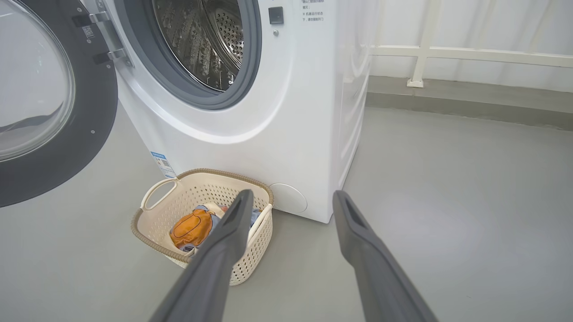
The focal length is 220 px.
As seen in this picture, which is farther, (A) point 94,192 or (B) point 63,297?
(A) point 94,192

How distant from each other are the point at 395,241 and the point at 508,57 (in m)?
1.004

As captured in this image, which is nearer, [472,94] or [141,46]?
[141,46]

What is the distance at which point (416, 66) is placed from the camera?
1.041 metres

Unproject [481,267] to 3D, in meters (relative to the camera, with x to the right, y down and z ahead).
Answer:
(0.436, 0.199, 0.474)

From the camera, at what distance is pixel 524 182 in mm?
644

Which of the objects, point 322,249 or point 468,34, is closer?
point 322,249

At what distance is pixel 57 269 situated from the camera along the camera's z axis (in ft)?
1.885

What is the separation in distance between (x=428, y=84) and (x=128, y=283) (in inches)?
56.71

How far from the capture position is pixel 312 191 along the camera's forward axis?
51.6cm

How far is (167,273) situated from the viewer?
0.538m

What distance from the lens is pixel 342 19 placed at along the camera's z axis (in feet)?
0.970

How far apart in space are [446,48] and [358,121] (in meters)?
0.678

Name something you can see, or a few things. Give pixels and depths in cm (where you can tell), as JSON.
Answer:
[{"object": "basket", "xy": [156, 203]}, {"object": "white railing", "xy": [425, 48], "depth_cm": 98.7}]

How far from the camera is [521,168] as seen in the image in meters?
0.687

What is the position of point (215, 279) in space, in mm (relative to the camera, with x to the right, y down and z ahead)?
(-21, 31, 66)

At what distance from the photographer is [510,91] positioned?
966mm

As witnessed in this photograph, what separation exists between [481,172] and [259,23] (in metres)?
0.792
